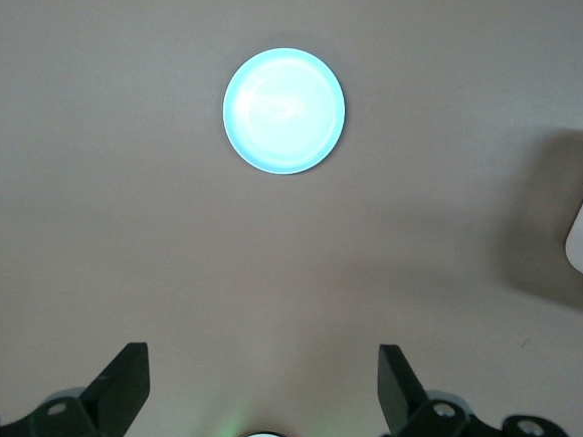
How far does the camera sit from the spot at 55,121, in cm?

64.7

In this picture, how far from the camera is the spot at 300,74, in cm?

58.4

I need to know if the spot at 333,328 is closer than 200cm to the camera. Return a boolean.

true

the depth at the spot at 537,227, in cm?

59.8

